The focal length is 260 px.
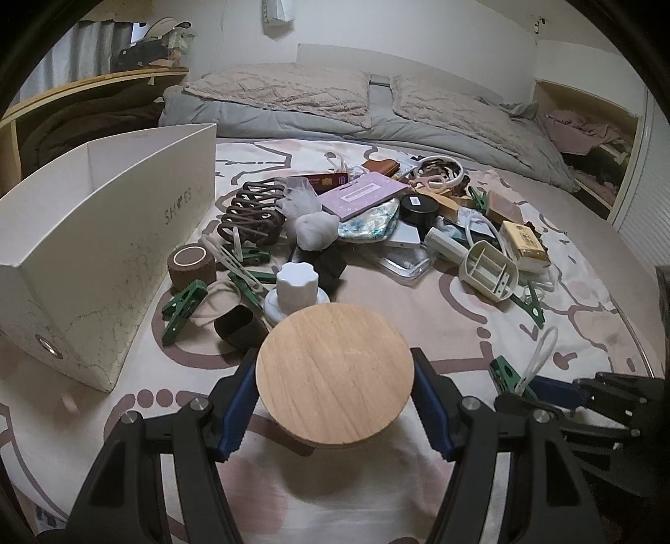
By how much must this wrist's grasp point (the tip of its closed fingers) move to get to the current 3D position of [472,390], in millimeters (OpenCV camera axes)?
(97, 36, 19)

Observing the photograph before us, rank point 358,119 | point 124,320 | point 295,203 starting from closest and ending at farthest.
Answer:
point 124,320 → point 295,203 → point 358,119

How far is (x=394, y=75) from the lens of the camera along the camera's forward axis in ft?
2.890

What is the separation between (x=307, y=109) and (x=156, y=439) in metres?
0.940

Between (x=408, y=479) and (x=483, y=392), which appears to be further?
(x=483, y=392)

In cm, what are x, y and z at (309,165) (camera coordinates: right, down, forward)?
(-4.5, -23.6, 46.0)

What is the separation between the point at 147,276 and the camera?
0.178 metres

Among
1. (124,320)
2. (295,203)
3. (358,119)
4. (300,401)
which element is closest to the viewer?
(300,401)

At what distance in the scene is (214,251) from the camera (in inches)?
8.17

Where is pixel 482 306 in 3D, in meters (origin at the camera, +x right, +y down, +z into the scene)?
(0.145, 0.018, 0.220)

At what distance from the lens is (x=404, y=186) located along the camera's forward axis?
10.90 inches

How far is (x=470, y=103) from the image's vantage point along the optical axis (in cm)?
81.7

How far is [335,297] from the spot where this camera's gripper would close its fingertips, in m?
0.083

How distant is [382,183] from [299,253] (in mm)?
151

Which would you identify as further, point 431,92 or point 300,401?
point 431,92

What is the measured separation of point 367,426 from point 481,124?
3.872 feet

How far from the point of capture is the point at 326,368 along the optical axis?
10.1 centimetres

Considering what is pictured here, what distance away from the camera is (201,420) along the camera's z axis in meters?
0.068

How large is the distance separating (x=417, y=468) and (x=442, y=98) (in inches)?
46.64

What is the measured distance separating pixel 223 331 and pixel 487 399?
185 millimetres

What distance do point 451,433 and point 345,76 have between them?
117.4 cm

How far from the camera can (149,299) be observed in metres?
0.182

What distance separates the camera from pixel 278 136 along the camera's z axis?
0.731 meters

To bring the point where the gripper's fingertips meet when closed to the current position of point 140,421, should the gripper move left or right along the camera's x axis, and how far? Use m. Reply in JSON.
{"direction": "left", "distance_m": 0.066}

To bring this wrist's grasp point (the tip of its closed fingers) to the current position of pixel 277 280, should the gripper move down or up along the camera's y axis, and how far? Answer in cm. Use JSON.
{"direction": "up", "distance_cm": 3.9}

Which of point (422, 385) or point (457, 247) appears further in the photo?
point (457, 247)

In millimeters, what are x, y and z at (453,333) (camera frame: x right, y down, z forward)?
(98, 37, 191)
